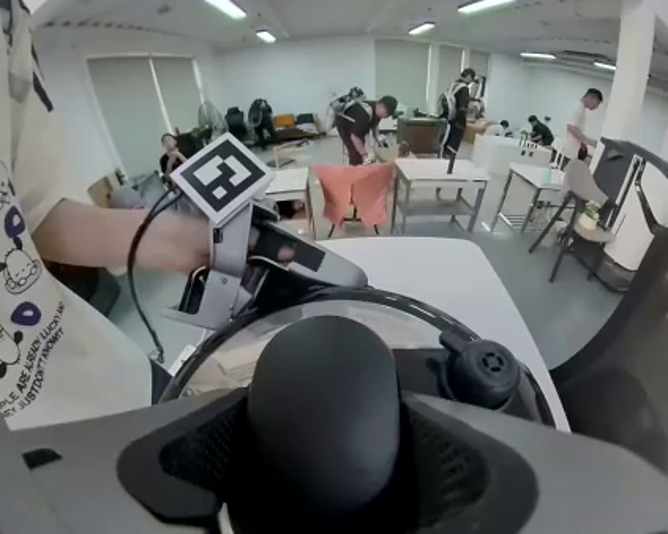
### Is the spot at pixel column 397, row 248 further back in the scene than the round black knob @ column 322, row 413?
yes

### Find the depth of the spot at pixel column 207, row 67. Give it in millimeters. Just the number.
4140

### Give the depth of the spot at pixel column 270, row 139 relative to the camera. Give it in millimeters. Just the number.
4600

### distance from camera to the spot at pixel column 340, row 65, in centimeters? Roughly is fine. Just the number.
454

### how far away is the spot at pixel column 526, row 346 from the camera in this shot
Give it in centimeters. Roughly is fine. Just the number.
35

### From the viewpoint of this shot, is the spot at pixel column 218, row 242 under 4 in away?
no

